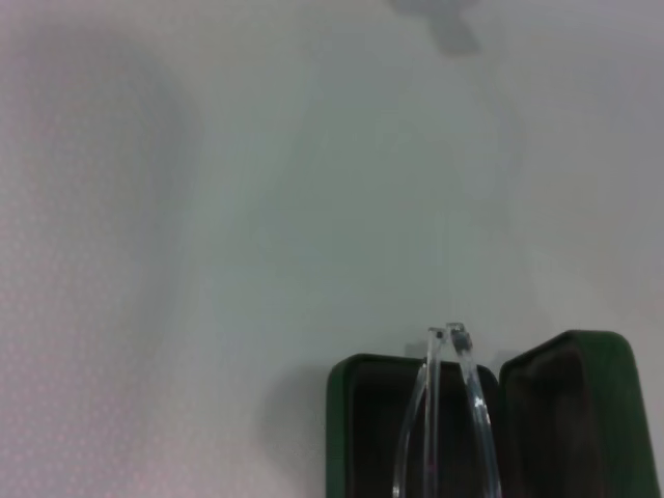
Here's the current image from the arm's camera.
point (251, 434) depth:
8.2 inches
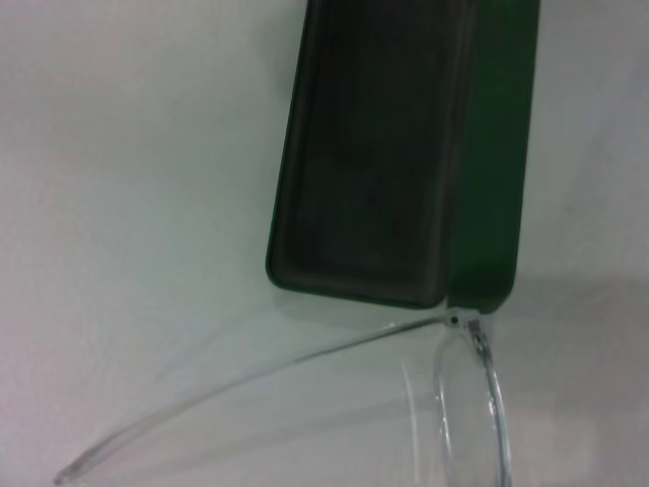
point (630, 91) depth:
9.8 inches
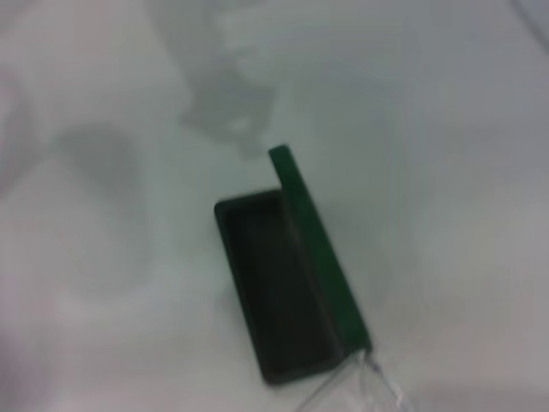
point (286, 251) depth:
16.6 inches
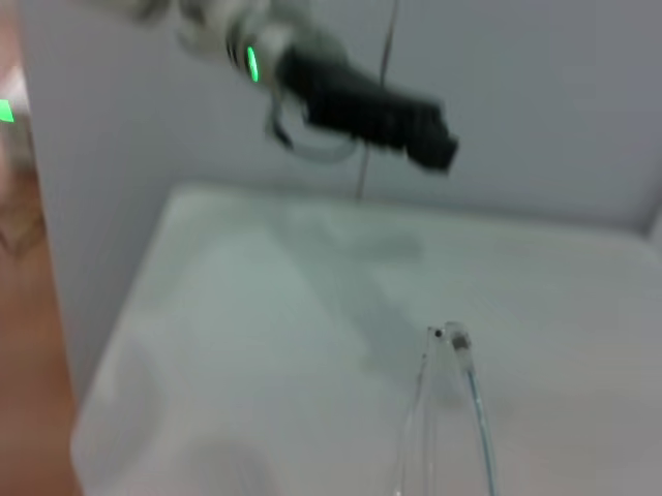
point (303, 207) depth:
30.7 inches
